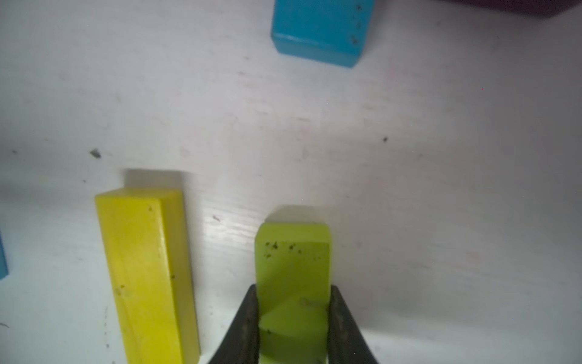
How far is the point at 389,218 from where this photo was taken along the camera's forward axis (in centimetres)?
8.6

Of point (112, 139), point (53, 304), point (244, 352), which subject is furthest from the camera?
point (53, 304)

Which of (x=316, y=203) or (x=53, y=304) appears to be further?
(x=53, y=304)

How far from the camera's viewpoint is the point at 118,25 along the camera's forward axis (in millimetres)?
77

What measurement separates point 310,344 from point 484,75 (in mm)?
114

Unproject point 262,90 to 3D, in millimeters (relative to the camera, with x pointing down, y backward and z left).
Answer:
(-32, -78, 11)

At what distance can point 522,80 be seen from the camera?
2.83 inches

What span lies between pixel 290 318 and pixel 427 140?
0.276 feet

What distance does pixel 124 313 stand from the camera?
9.3cm

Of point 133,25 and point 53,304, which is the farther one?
point 53,304

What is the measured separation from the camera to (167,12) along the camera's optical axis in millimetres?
75

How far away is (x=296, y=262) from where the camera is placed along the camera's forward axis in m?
0.077

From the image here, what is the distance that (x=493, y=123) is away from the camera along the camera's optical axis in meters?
0.076

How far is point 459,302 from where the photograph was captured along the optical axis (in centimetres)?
9.2

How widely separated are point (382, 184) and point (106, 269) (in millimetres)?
139

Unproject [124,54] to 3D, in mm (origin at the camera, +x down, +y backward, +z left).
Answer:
(-45, -79, 65)

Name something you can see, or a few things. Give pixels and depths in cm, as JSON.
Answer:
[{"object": "lime block", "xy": [292, 252], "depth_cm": 7.7}]

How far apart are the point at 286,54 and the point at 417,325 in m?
0.125
